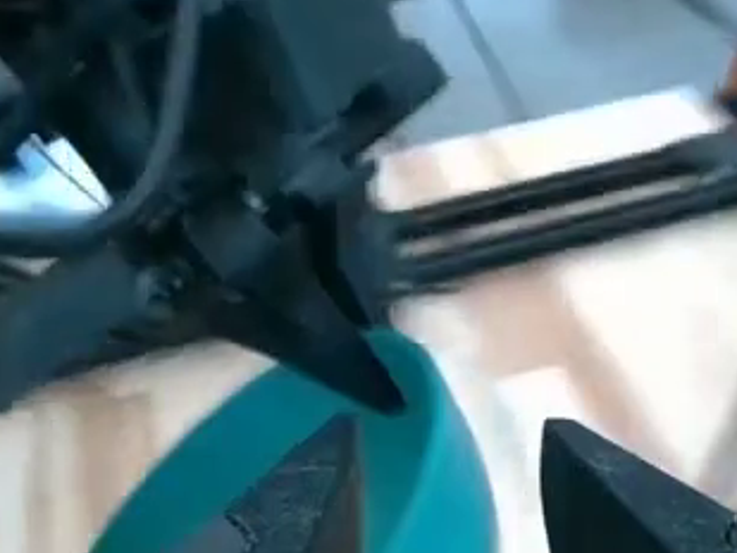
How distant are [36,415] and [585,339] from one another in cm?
38.7

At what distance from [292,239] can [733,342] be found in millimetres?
420

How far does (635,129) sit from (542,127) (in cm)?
8.3

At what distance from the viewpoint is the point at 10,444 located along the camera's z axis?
0.51 meters

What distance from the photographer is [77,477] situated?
1.604 ft

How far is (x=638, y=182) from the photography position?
25.78 inches

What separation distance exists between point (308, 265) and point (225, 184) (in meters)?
0.04

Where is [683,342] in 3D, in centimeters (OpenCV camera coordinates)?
(22.7, 4.7, 55.0)

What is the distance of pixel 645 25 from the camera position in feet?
7.73

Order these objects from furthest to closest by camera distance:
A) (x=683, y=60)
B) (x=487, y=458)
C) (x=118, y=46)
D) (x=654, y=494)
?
(x=683, y=60) → (x=487, y=458) → (x=118, y=46) → (x=654, y=494)

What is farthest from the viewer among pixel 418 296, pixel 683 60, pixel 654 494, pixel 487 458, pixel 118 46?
pixel 683 60

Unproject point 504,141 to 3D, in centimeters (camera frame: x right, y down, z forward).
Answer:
(12.2, -12.0, 69.8)

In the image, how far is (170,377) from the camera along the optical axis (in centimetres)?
54.3

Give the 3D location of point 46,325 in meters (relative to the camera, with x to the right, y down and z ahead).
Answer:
(-0.087, 0.013, 0.209)

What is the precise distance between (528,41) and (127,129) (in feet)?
7.40

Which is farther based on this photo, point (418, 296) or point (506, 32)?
point (506, 32)

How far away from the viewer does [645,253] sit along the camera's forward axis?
614mm

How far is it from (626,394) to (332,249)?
13.26 inches

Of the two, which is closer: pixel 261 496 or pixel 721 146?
pixel 261 496

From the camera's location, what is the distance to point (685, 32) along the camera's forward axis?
2.32m

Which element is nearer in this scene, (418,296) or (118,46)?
(118,46)

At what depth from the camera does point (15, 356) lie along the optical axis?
0.675 ft

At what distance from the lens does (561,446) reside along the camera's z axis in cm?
9.3
